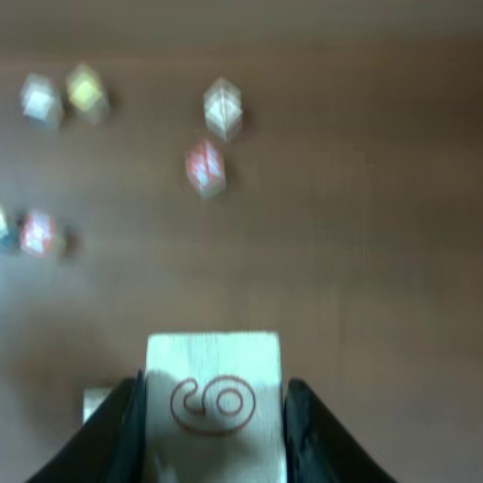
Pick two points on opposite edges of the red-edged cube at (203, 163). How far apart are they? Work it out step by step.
Real size ≈ 5.4 cm
Endpoints: (195, 147), (217, 192)
Apparent size = √((217 - 195)² + (192 - 147)²) = 50 px
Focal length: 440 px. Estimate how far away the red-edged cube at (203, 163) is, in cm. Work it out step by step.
Distance from the camera = focal length × real size / apparent size = 440 × 5.4 / 50 = 47.5 cm
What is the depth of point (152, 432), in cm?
8.9
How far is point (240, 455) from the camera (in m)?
0.09
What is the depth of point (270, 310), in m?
0.44
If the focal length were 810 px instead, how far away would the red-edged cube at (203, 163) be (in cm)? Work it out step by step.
Distance from the camera = focal length × real size / apparent size = 810 × 5.4 / 50 = 87.5 cm
